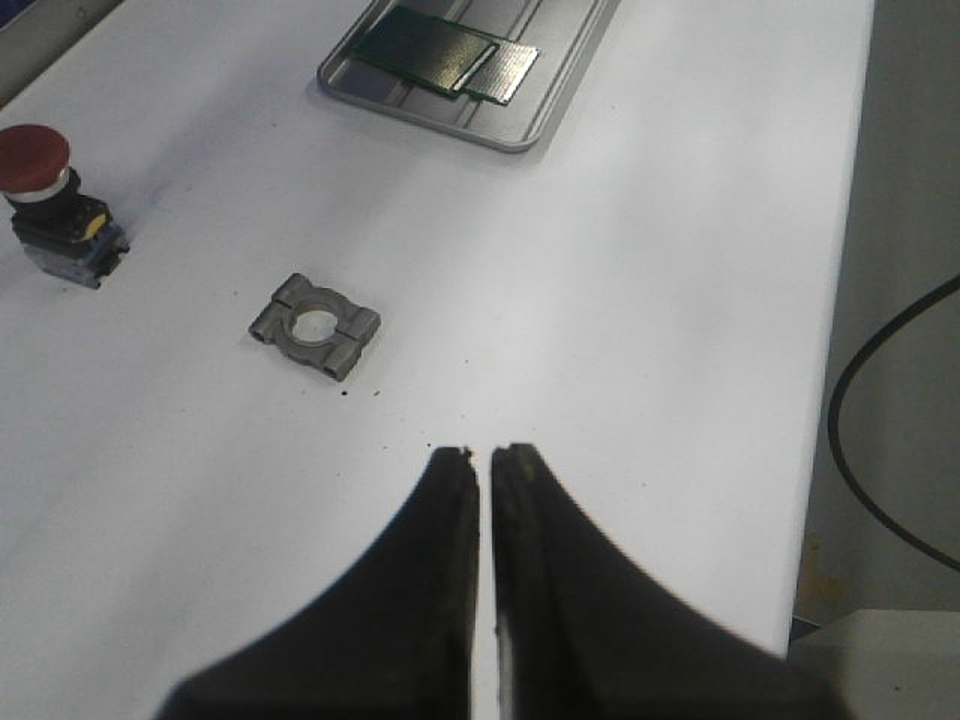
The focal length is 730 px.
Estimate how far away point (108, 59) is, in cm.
47.0
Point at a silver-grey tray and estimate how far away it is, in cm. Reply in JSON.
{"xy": [564, 29], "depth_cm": 50.7}
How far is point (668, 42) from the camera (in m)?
0.506
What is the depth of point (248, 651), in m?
0.064
